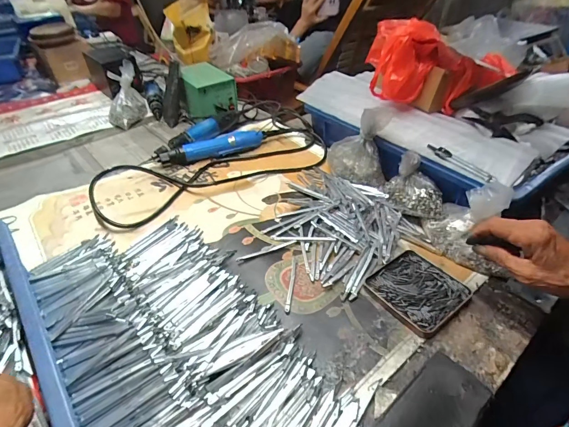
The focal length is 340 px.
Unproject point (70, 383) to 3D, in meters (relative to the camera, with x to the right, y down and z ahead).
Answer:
(-0.192, 0.153, 0.305)

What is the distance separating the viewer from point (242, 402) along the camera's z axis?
0.306 m

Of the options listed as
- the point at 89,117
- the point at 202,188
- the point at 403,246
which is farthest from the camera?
the point at 89,117

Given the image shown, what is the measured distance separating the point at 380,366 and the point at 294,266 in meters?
0.163

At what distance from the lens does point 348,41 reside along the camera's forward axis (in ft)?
4.316

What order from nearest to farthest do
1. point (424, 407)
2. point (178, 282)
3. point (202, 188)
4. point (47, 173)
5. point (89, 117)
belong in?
point (424, 407)
point (178, 282)
point (202, 188)
point (47, 173)
point (89, 117)

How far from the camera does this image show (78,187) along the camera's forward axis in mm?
612

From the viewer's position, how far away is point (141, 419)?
0.942 feet

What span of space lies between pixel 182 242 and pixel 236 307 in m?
0.160

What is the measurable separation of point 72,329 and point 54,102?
93.4 cm

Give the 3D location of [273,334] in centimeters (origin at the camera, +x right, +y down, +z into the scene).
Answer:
(-1.1, 12.2, 34.3)

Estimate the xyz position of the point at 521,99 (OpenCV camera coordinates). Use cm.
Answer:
(37.5, -18.1, 53.8)

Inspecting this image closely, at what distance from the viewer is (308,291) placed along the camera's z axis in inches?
16.86

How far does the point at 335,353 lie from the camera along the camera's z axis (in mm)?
361

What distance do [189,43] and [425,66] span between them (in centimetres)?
91.3

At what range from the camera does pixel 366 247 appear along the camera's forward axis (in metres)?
0.468

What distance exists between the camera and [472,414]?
1.002 feet

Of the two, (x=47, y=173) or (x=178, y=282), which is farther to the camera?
(x=47, y=173)

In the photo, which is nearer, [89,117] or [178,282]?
[178,282]

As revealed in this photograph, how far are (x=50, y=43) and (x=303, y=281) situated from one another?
1.307 m

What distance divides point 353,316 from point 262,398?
14.1 cm

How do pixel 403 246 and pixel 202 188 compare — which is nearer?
pixel 403 246

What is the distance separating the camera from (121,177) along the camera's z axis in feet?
2.123
